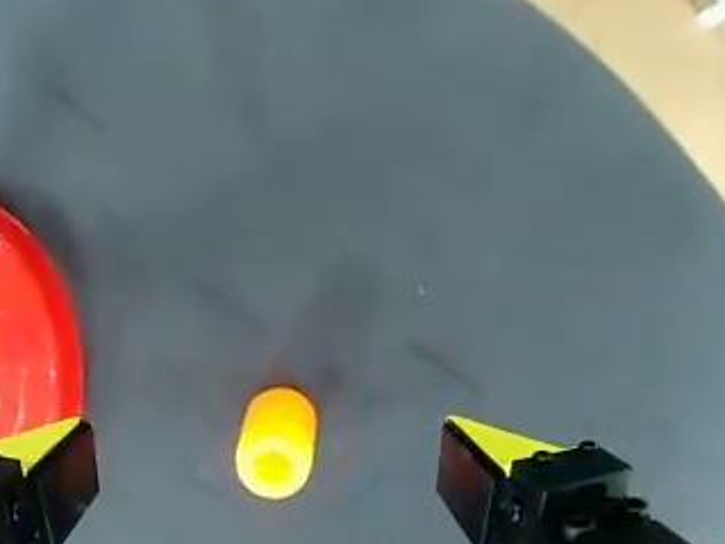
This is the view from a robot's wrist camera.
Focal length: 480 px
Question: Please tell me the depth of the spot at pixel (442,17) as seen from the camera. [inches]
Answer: 8.4 in

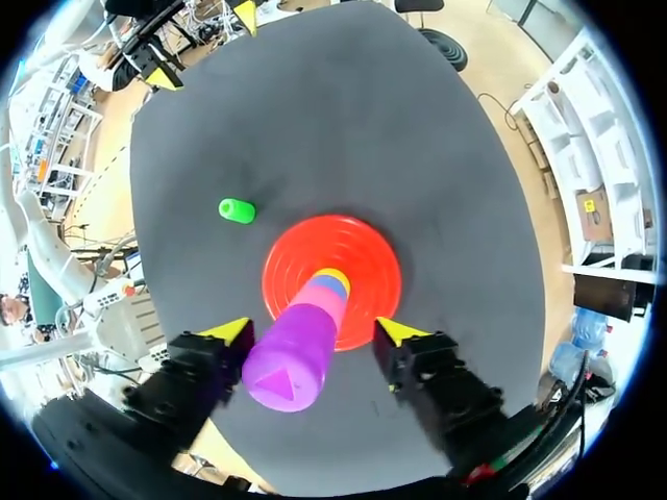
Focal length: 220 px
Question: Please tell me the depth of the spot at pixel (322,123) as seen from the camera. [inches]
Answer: 10.8 in

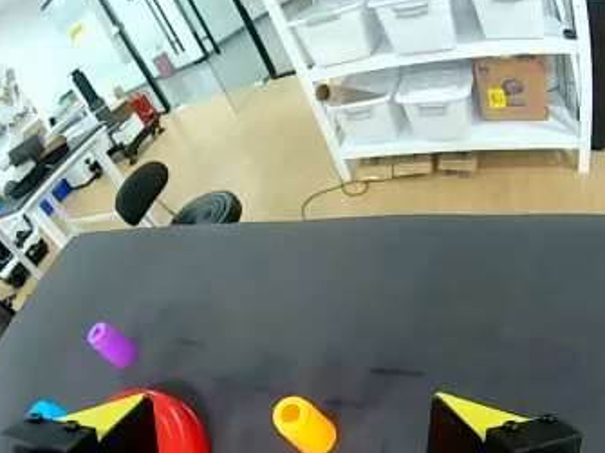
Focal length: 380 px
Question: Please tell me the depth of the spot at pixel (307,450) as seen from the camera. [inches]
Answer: 9.5 in

